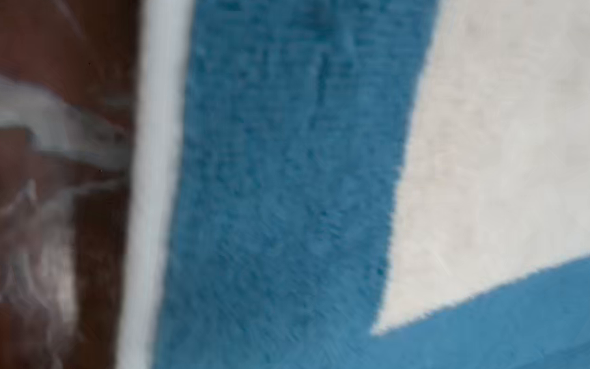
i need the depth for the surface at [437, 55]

~8.3 cm

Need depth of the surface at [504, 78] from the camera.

~9.7 cm

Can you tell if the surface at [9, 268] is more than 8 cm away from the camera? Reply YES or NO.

NO

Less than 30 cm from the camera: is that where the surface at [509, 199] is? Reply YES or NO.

YES

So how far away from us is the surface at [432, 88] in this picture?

~8.5 cm

